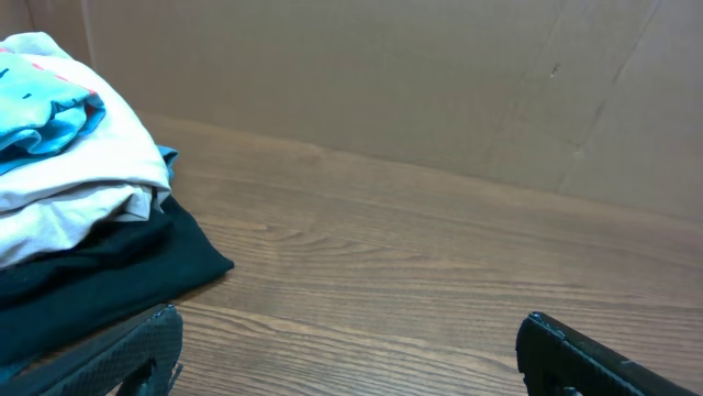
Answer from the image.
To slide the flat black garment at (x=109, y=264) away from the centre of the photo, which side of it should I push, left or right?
right
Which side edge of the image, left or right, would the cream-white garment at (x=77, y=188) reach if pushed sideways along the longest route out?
right
